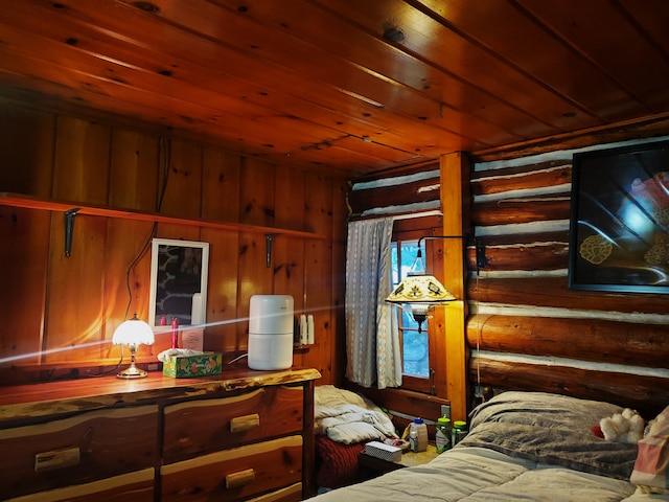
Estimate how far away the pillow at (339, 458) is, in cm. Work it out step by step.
Edges: (325, 436), (325, 488)
True size ≈ 28.0 cm
Size in the image = 488 - 436 = 52 px
Focal length ≈ 490 px
Depth = focal length × true size / size in the image = 490 × 28.0 / 52 = 263.8 cm
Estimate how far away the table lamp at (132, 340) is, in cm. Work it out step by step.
Edges: (134, 313), (143, 378)
True size ≈ 31.2 cm
Size in the image = √((143 - 134)² + (378 - 313)²) = 66 px
Depth = focal length × true size / size in the image = 490 × 31.2 / 66 = 231.6 cm
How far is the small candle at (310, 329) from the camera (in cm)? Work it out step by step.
Edges: (310, 314), (311, 344)
True size ≈ 19.8 cm
Size in the image = √((311 - 310)² + (344 - 314)²) = 30 px
Depth = focal length × true size / size in the image = 490 × 19.8 / 30 = 323.4 cm
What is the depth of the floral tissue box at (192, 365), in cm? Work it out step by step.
Edges: (162, 368), (222, 362)
True size ≈ 29.3 cm
Size in the image = √((222 - 162)² + (368 - 362)²) = 60 px
Depth = focal length × true size / size in the image = 490 × 29.3 / 60 = 239.3 cm
